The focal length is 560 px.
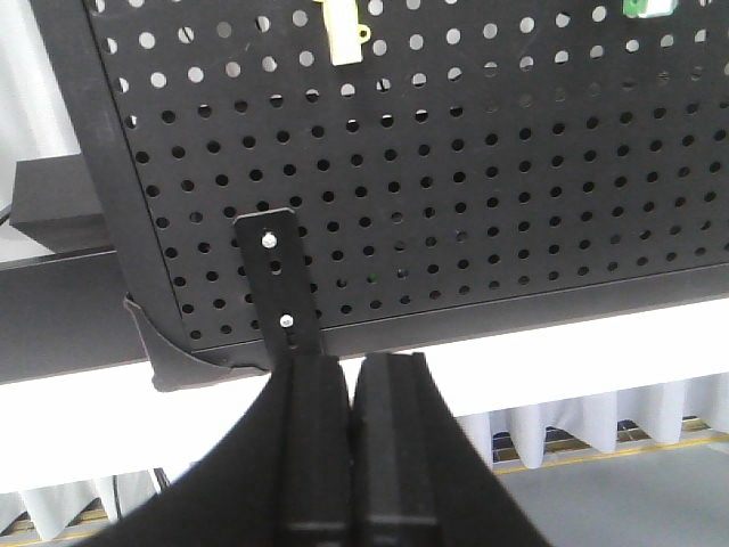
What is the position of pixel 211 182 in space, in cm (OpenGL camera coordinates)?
(-6.5, 3.1, -26.0)

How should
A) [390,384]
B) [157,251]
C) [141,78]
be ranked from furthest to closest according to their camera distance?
[157,251] → [141,78] → [390,384]

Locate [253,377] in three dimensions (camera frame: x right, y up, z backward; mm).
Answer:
(-54, -71, -312)

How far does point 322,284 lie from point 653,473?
1231 mm

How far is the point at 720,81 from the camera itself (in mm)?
263

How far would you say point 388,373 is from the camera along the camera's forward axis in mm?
101

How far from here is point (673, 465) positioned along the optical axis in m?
1.23

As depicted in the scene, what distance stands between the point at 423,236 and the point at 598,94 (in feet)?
0.34

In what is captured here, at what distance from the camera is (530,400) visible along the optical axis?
0.988 feet

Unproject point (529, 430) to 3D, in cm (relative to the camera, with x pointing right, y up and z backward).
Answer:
(38.3, -38.7, -121.7)

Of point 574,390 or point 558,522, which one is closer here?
point 574,390

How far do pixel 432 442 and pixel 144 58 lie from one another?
0.690ft

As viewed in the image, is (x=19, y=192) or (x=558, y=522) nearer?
(x=19, y=192)

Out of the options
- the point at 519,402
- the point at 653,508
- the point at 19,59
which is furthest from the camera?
the point at 653,508

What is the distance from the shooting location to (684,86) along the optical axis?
0.859ft

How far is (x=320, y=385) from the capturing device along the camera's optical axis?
0.10 metres

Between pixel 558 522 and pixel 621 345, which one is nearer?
pixel 621 345

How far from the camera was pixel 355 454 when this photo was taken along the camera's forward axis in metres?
0.08

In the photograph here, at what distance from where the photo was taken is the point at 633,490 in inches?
46.70

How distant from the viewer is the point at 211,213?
26.7cm

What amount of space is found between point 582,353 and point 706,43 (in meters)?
0.16

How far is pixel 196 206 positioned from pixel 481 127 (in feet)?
0.45

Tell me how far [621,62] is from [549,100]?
0.114ft
